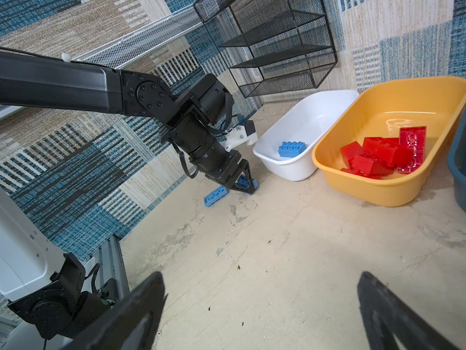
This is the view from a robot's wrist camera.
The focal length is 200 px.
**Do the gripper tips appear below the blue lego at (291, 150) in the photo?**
Yes.

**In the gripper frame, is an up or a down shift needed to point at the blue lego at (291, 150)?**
Move the gripper down.

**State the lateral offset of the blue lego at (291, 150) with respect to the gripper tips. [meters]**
0.075 m right or so.

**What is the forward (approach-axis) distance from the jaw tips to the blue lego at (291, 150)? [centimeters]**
37.4 cm more.

